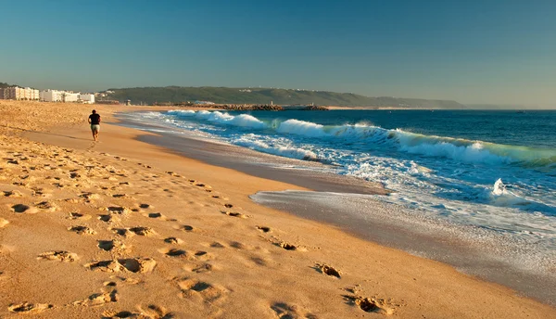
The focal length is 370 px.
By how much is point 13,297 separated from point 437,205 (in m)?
7.48

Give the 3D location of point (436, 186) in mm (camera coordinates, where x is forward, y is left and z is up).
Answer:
(10000, -4306, -741)

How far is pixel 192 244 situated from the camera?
13.7 ft

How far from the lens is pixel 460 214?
7250 millimetres

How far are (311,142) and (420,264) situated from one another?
1955 centimetres

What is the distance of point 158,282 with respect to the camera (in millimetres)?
3162

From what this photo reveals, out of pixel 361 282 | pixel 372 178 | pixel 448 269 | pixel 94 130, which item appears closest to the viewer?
pixel 361 282

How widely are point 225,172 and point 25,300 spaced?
26.8 ft

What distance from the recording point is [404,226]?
248 inches

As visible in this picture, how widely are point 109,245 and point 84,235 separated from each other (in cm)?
37

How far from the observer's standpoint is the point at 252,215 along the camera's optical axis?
5.96 meters

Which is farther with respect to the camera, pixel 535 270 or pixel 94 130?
pixel 94 130

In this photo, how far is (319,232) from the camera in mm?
5516

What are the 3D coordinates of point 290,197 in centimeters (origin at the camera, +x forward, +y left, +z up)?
(804, -27, -82)

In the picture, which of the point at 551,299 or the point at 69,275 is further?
the point at 551,299

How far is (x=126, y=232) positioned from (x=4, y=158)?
4.97 meters

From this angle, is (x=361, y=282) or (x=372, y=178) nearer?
(x=361, y=282)

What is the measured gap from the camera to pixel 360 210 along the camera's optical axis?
7.23m

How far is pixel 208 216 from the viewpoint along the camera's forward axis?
5410mm

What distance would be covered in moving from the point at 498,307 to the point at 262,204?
4.33m

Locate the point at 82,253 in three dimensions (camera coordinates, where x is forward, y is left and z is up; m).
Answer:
(3.47, 1.85, -0.89)

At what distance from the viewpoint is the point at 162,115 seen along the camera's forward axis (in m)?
64.6

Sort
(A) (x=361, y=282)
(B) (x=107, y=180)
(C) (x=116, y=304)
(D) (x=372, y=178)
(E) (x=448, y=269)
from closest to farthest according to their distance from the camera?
(C) (x=116, y=304)
(A) (x=361, y=282)
(E) (x=448, y=269)
(B) (x=107, y=180)
(D) (x=372, y=178)
